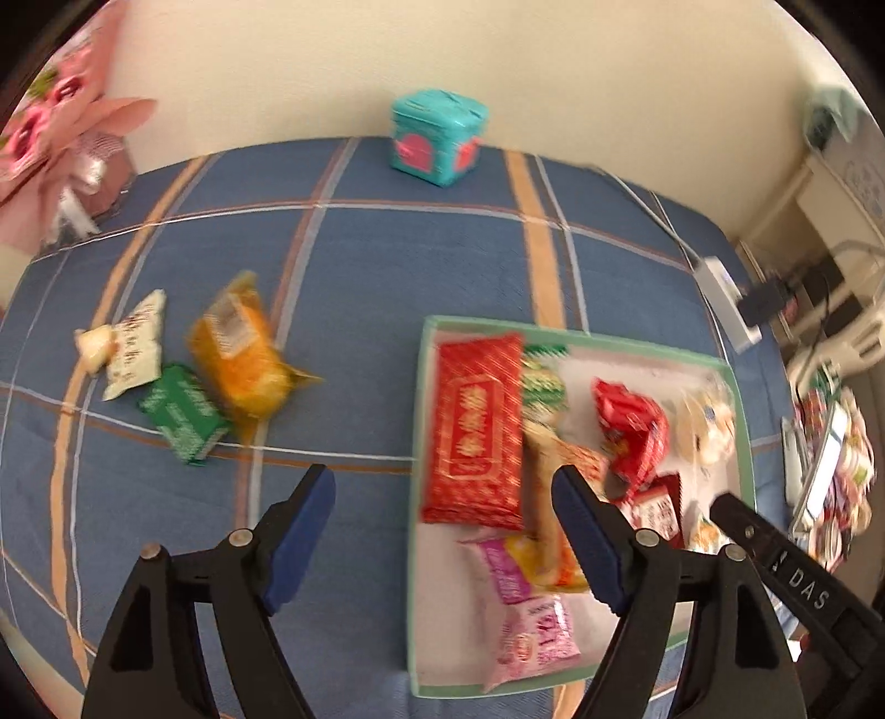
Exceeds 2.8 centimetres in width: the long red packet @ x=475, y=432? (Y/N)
Y

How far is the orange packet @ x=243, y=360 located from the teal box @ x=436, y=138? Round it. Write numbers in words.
twenty-five centimetres

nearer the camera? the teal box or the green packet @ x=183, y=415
the green packet

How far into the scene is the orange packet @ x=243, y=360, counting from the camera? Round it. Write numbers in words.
seventeen centimetres

